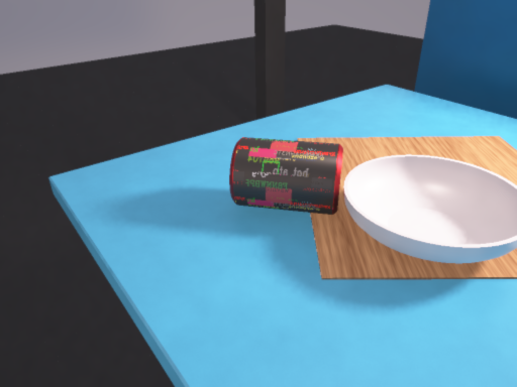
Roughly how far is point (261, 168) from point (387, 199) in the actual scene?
15 cm
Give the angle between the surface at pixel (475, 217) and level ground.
24 deg
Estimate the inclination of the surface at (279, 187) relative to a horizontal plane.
83 deg
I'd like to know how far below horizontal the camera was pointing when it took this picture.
30 deg
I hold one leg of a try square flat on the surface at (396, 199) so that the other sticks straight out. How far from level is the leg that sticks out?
67 deg
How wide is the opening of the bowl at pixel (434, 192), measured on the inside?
16 cm
